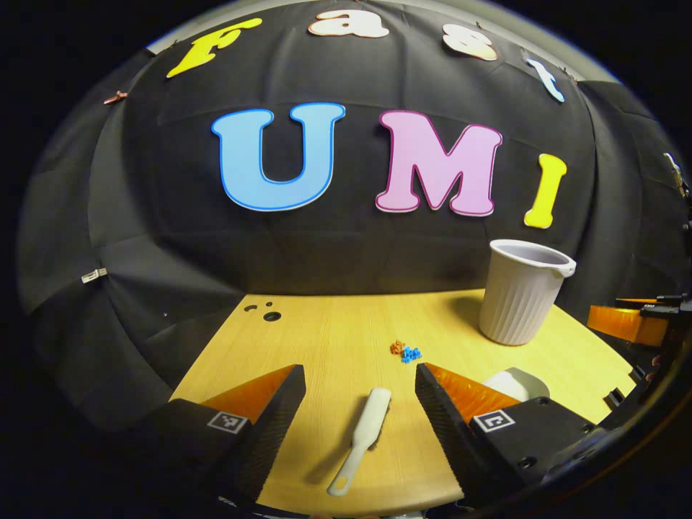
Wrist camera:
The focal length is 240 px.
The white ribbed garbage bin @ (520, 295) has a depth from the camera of 15.3 in.
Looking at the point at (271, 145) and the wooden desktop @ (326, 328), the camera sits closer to the point at (271, 145).
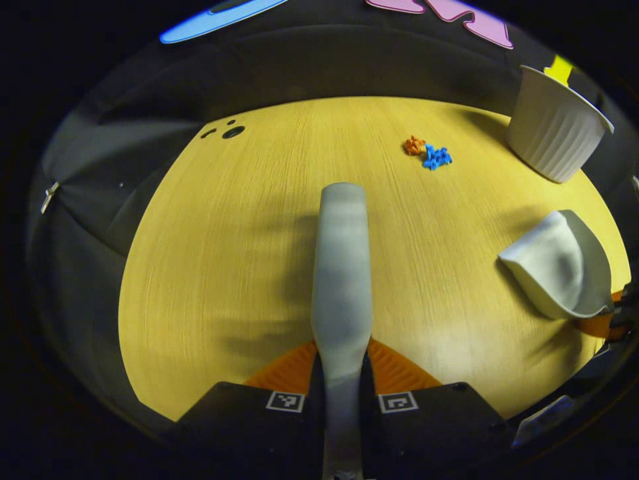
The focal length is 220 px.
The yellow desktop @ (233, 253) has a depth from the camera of 9.3 in.
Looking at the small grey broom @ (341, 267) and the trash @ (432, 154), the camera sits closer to the small grey broom.
